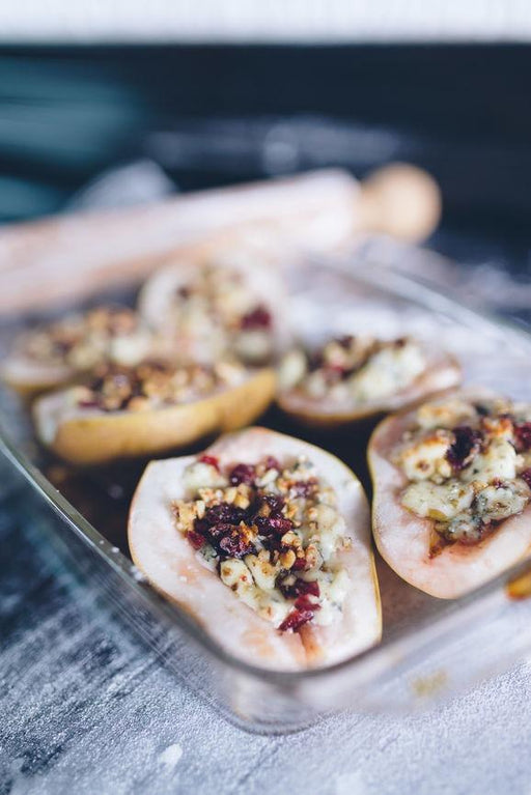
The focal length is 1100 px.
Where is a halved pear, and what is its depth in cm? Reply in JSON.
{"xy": [218, 597], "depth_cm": 30.1}
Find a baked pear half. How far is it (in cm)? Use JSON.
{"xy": [261, 547], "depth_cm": 31.0}
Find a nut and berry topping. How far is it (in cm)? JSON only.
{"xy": [268, 536], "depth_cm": 31.3}
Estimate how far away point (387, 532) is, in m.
0.319
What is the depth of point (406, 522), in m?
0.321
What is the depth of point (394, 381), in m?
0.390
